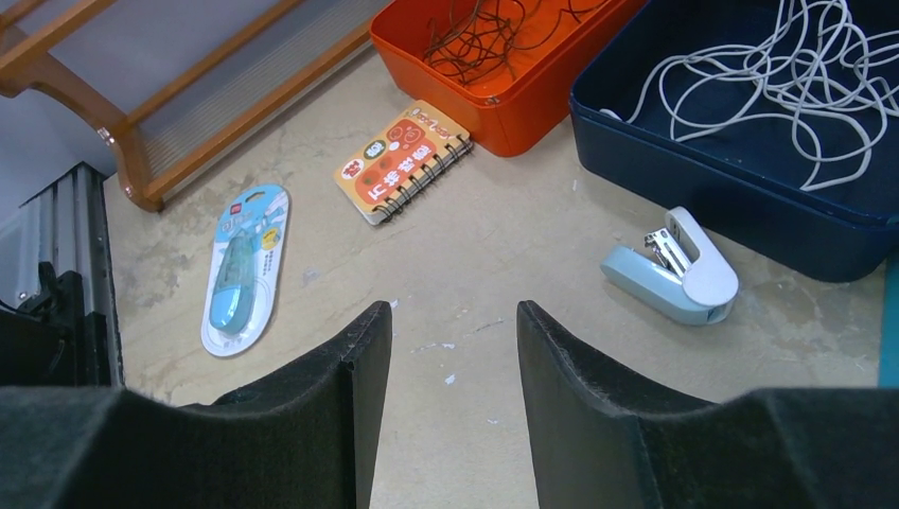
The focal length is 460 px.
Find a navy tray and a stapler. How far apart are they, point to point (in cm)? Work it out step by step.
Navy tray: pixel (732, 174), depth ~ 22.9 cm
Stapler: pixel (688, 286), depth ~ 23.6 cm
Gap across the image ~ 6.0 cm
Depth gap = 23.6 - 22.9 = 0.7 cm
Distance = sqrt(gap across the image**2 + depth gap**2) = sqrt(6.0**2 + 0.7**2) = 6.0 cm
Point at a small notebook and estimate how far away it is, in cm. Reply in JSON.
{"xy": [422, 142], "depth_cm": 37.7}
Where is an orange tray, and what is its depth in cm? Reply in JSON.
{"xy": [507, 106], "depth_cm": 31.1}
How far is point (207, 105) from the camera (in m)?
0.528
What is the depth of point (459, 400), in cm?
27.6
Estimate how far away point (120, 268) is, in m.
0.457
